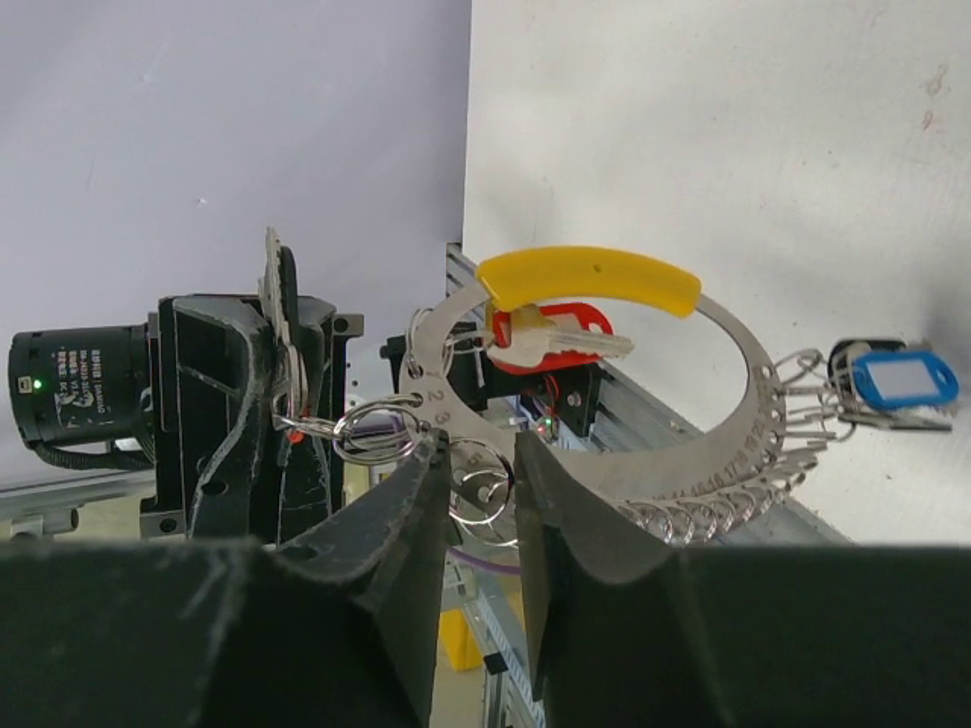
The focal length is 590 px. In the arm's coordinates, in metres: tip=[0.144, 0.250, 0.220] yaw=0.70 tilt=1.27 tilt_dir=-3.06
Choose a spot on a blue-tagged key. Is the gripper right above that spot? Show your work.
Blue-tagged key: at (895, 379)
Going straight down, the gripper lands at: (491, 436)
Error right in the image: about -0.007 m (as if seen from straight overhead; perspective puts the point's pixel right of the landing spot)
Error up in the image: about -0.005 m (as if seen from straight overhead; perspective puts the point's pixel above the landing spot)
Image right, in the arm's axes = (cos(yaw), sin(yaw)) = (cos(0.70), sin(0.70)) = (0.765, 0.644)
Image up, in the arm's axes = (-sin(yaw), cos(yaw)) = (-0.644, 0.765)
Move = error right * image right + error up * image up = -0.007 * (0.765, 0.644) + (-0.005) * (-0.644, 0.765) = (-0.002, -0.008) m
Goal = tip + move = (0.144, 0.250) + (-0.002, -0.008) = (0.142, 0.242) m
Distance to move = sqrt((-0.002)^2 + (-0.008)^2) = 0.008 m
Lined up (within 0.02 m)? 0.008 < 0.02, so yes
